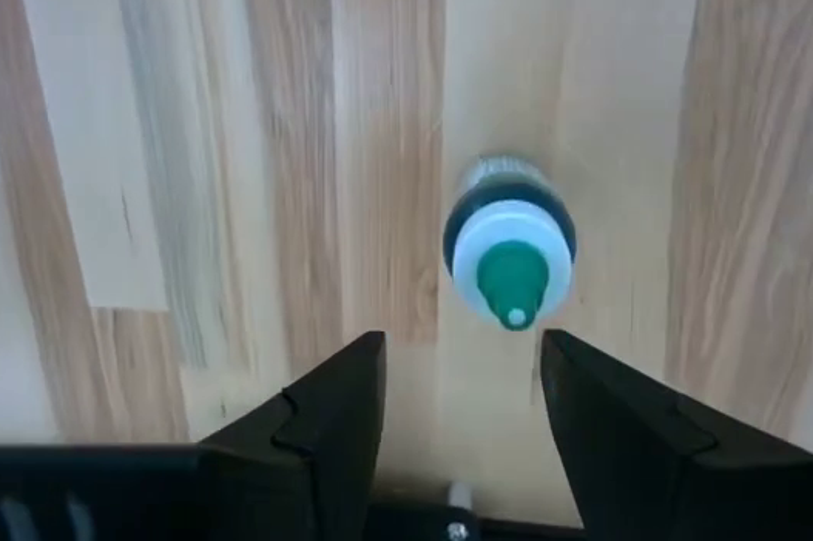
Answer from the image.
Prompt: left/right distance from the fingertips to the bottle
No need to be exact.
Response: 1 centimeter to the right

